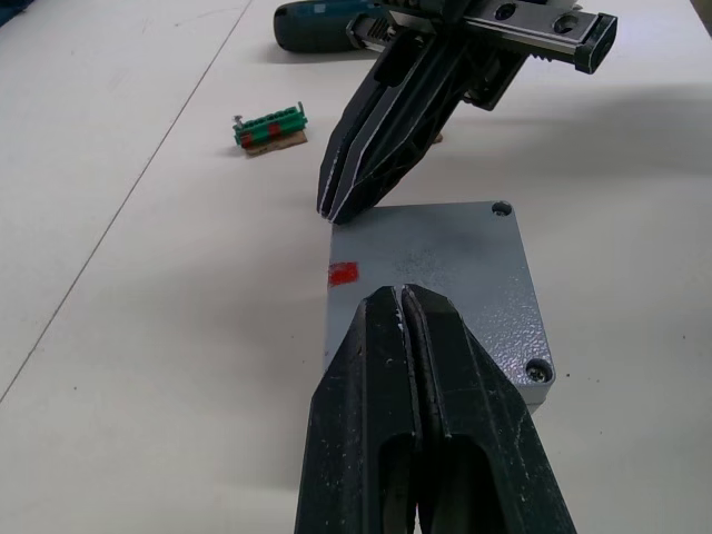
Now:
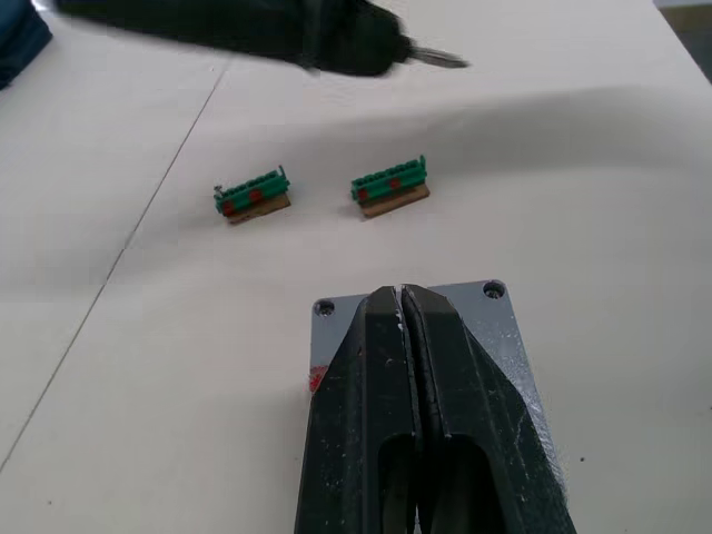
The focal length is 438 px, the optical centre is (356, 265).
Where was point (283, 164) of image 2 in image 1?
[302, 101]
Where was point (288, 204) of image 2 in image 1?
[305, 140]
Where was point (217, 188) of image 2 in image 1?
[237, 118]
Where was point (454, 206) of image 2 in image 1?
[471, 150]
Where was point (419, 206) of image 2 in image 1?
[433, 149]
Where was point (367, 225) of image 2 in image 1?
hidden
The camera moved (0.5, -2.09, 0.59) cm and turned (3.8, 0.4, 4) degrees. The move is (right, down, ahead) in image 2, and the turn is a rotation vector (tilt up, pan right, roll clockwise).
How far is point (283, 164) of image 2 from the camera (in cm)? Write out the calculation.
Match in image 1: (302, 101)
Lens distortion: small
With the camera's turn undone = (302, 101) rotated by (-3.8, -0.4, -4) degrees = (290, 137)
Parallax in y = 137 − 164 = -27 px
Pixels from centre = 137 − 265 = -128 px
Depth = (focal length × move down − pixels from centre × move ahead) ÷ parallax = (438 × (-2.09) − (-128) × 0.59) ÷ (-27) = (-915.42 − (-75.52)) ÷ (-27) = -839.9 ÷ (-27) = 31.1 cm
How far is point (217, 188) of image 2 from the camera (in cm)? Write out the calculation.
Match in image 1: (237, 118)
Lens distortion: small
With the camera's turn undone = (237, 118) rotated by (-3.8, -0.4, -4) degrees = (227, 158)
Parallax in y = 158 − 188 = -30 px
Pixels from centre = 158 − 265 = -107 px
Depth = (focal length × move down − pixels from centre × move ahead) ÷ parallax = (438 × (-2.09) − (-107) × 0.59) ÷ (-30) = (-915.42 − (-63.13)) ÷ (-30) = -852.29 ÷ (-30) = 28.4 cm
